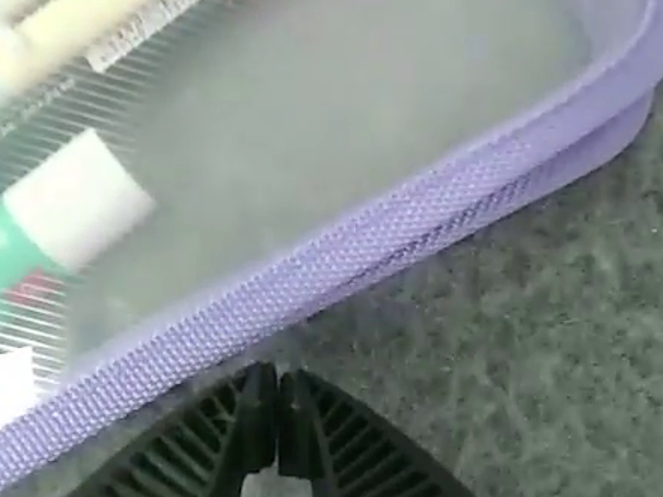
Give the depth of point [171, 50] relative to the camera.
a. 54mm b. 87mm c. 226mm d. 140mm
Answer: d
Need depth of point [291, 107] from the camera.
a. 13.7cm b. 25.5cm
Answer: a
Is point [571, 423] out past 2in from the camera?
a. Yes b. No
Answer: a
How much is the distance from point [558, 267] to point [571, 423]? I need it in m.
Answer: 0.030m
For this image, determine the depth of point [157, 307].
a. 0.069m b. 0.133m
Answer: b
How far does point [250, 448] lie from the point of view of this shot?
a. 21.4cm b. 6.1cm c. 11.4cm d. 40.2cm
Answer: c
